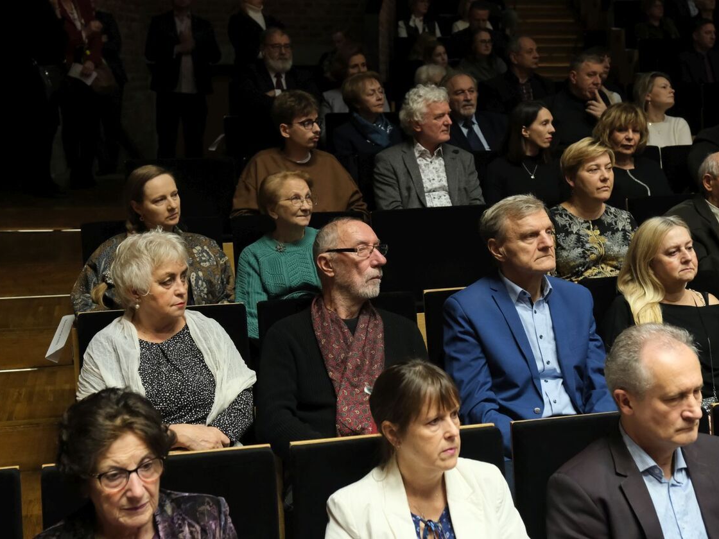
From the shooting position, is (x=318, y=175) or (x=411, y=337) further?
(x=318, y=175)

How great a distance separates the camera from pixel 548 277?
262 centimetres

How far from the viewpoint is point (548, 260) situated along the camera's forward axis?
2.51 metres

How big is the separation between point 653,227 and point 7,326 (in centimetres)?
223

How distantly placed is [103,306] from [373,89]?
202 centimetres

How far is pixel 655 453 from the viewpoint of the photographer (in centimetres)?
189

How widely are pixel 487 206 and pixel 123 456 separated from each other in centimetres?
207

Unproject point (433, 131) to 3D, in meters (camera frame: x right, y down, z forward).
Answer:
(0.29, -0.54, 3.98)

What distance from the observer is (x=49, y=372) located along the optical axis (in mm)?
3333

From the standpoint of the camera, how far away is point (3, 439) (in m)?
3.00

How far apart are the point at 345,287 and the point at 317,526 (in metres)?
0.75

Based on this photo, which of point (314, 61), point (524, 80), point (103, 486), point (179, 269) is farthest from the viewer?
point (314, 61)

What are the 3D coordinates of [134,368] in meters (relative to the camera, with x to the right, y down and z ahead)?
(-0.52, 0.23, 2.34)

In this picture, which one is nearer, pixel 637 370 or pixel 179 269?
pixel 637 370

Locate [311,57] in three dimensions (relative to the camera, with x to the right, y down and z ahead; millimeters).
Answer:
(-400, -1775, 8523)

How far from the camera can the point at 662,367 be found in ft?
6.10

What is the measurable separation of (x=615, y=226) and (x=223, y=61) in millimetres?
5409

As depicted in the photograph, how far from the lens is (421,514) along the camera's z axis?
184cm

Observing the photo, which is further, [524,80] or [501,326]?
[524,80]

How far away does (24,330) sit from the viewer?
11.7ft

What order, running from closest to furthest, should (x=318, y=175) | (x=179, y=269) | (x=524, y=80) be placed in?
(x=179, y=269) < (x=318, y=175) < (x=524, y=80)

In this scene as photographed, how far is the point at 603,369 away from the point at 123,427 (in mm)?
1311

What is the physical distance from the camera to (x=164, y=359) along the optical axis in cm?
241
